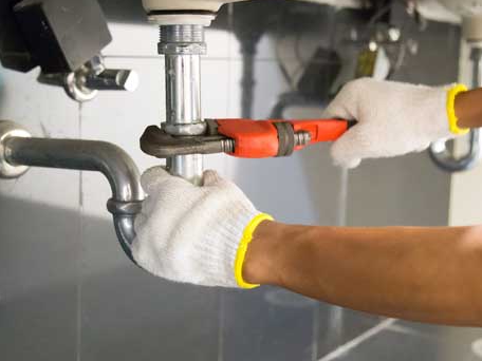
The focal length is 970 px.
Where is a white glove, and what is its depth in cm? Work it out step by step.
Position in the image: (195, 229)
Edges: (143, 207), (245, 251)
Size in the image = √((245 − 143)² + (251 − 207)²) = 111 px
Real size ≈ 10.1 cm
Distance from the camera = focal length × real size / size in the image = 970 × 10.1 / 111 = 88.3 cm
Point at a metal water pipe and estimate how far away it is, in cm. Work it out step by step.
Position in the image: (184, 92)
Edges: (180, 24), (186, 178)
Size in the image = √((186 − 180)² + (178 − 24)²) = 154 px
Real size ≈ 15.5 cm
Distance from the camera = focal length × real size / size in the image = 970 × 15.5 / 154 = 97.6 cm
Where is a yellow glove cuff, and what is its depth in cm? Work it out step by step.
Position in the image: (244, 247)
Edges: (239, 286), (257, 214)
Size in the image = √((257 − 239)² + (286 − 214)²) = 74 px
Real size ≈ 6.6 cm
Distance from the camera = focal length × real size / size in the image = 970 × 6.6 / 74 = 86.5 cm
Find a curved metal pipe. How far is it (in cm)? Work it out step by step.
Position in the image: (89, 162)
Edges: (7, 137), (141, 205)
Size in the image = √((141 − 7)² + (205 − 137)²) = 150 px
Real size ≈ 15.6 cm
Distance from the camera = focal length × real size / size in the image = 970 × 15.6 / 150 = 100.9 cm
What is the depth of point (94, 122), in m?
1.246
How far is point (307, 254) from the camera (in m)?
0.825
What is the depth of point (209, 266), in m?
0.862
